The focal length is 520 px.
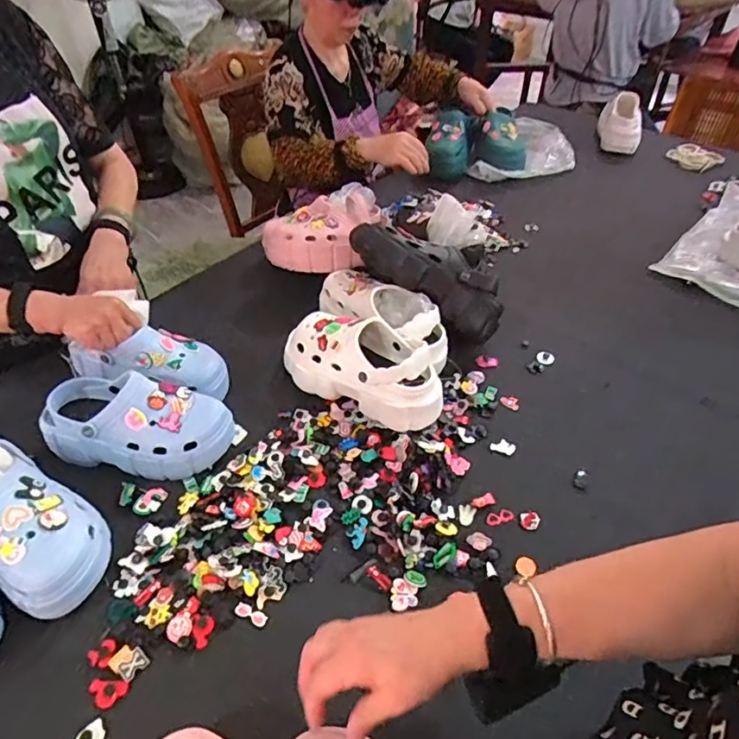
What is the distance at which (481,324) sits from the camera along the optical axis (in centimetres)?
82.5

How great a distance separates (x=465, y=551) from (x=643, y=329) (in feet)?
1.809

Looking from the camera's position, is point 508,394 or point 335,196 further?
point 335,196

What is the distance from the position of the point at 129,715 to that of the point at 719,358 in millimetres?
969

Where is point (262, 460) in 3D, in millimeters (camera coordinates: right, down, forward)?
(-147, 125, 713)

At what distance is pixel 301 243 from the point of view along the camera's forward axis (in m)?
0.890

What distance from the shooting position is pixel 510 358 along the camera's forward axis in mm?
847

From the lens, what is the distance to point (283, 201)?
1557 millimetres

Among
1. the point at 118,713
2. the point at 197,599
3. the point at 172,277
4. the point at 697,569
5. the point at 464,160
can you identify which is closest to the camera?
the point at 697,569

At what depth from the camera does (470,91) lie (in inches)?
51.61

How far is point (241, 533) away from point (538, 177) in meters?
1.113

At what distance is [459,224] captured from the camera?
0.924m

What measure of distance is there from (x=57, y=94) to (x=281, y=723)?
92.0 cm

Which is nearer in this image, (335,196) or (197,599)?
(197,599)

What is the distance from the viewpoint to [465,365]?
84.7cm

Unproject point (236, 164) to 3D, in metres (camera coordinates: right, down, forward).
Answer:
(-0.423, -0.655, 1.665)

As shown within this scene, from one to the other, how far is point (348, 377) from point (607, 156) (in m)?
1.130

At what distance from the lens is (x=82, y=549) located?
22.41 inches

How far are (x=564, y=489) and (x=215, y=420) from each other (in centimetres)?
47.8

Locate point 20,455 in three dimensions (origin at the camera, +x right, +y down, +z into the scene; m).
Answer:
(-0.426, 0.105, 0.636)

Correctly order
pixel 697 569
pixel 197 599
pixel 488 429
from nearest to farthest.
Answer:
pixel 697 569, pixel 197 599, pixel 488 429

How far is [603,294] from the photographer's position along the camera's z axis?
971 millimetres

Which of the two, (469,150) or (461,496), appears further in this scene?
(469,150)
